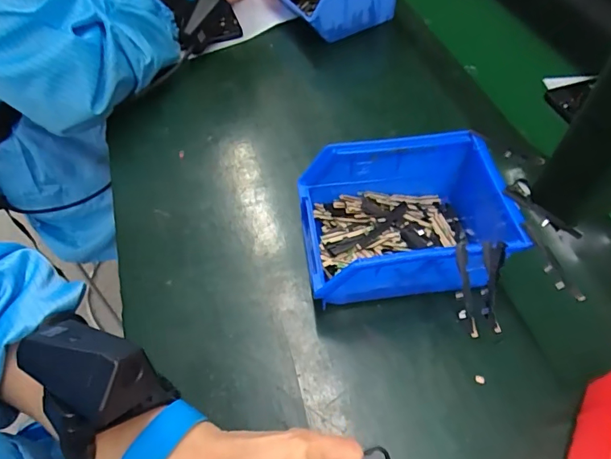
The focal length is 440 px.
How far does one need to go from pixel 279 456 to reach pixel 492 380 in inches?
6.29

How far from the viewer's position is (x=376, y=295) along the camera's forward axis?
325mm

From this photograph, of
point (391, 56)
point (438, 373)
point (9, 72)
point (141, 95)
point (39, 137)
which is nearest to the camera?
point (438, 373)

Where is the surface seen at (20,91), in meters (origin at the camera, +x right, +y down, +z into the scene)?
(-0.253, -0.122, 0.393)

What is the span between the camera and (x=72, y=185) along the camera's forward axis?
2.019ft

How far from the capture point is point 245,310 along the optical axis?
13.11 inches

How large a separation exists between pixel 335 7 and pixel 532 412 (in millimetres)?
434

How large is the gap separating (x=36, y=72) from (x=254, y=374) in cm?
31.1

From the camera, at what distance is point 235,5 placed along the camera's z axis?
1.896 feet

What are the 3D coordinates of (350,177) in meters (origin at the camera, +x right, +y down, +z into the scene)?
(0.036, -0.041, 0.350)

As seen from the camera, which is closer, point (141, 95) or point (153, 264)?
point (153, 264)

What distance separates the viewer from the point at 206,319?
33.0 centimetres

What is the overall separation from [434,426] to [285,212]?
7.92 inches

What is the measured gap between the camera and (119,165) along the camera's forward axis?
422mm

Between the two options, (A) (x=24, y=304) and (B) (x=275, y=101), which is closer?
(A) (x=24, y=304)

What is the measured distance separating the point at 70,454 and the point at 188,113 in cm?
34.4

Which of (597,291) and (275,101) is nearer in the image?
(597,291)

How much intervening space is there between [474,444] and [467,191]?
19.2 cm

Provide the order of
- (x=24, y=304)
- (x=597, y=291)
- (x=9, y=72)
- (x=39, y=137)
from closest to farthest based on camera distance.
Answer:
(x=24, y=304), (x=597, y=291), (x=9, y=72), (x=39, y=137)

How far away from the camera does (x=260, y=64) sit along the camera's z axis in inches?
20.95

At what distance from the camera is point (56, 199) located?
62.2 centimetres

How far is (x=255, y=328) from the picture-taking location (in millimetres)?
325

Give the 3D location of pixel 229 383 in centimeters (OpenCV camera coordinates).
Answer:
(-5.2, 10.5, 30.4)
